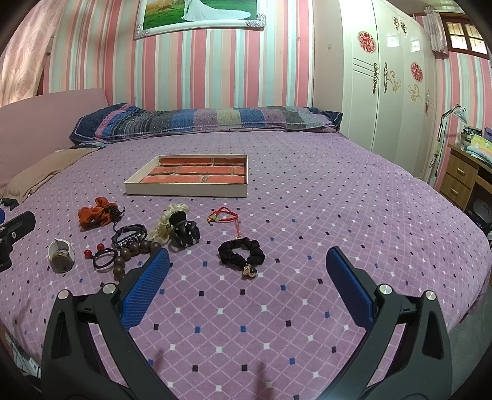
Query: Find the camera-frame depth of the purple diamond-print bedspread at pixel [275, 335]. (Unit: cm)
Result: Approx. 17.4 cm
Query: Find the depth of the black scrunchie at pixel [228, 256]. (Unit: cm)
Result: Approx. 26.1 cm
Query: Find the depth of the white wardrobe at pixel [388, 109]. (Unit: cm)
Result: Approx. 126.1 cm
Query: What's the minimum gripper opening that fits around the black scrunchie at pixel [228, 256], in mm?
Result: Approx. 60 mm
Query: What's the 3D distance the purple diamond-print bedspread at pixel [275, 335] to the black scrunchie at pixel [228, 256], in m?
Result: Approx. 0.130 m
